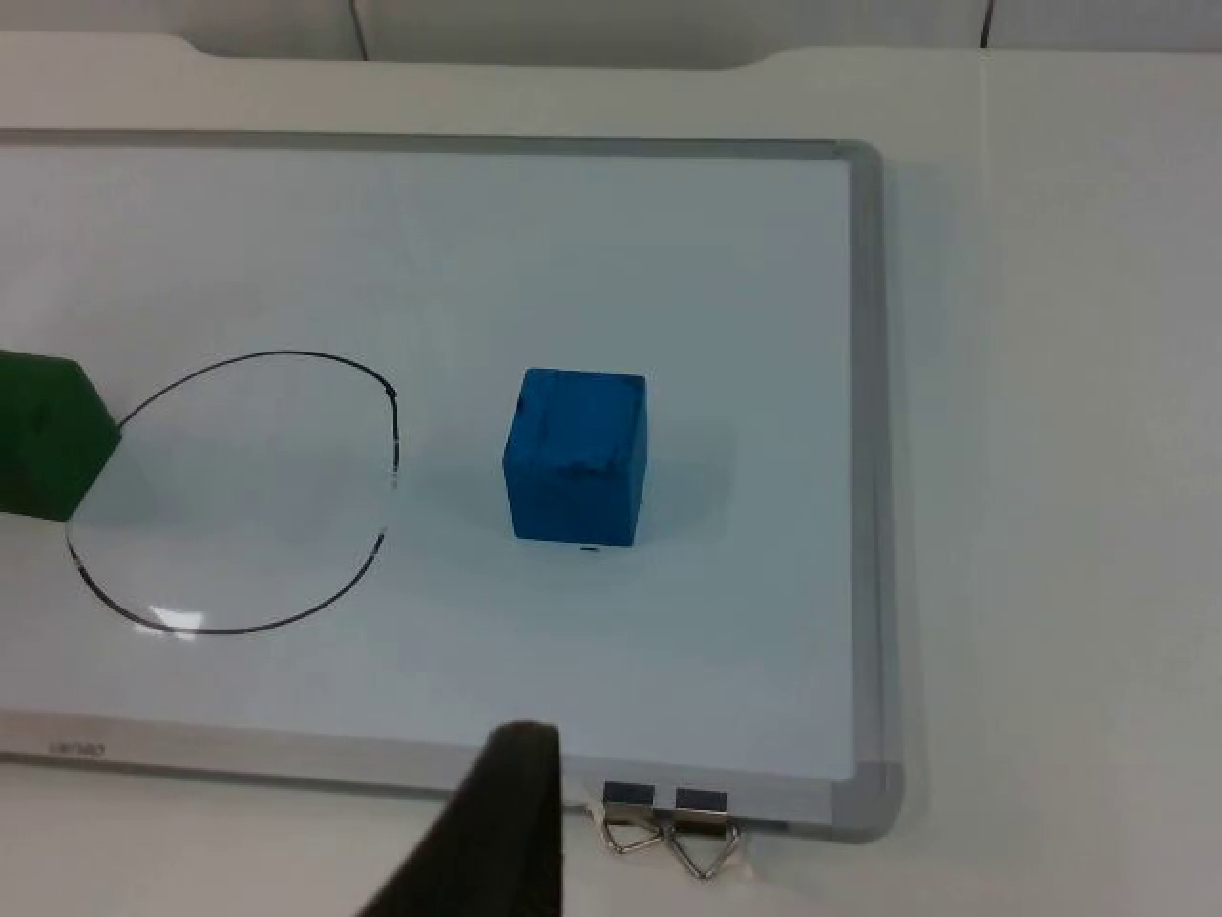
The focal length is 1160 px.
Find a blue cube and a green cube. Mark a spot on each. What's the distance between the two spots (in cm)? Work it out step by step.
Blue cube: at (579, 434), depth ~ 43.6 cm
Green cube: at (58, 428), depth ~ 47.3 cm
Gap in the image plane ~ 21.0 cm
Depth gap = 47.3 - 43.6 = 3.7 cm
Distance = sqrt(gap in the image plane**2 + depth gap**2) = sqrt(21.0**2 + 3.7**2) = 21.3 cm
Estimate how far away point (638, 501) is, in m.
0.465
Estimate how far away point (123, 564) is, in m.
0.476
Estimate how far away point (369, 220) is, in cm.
61.1
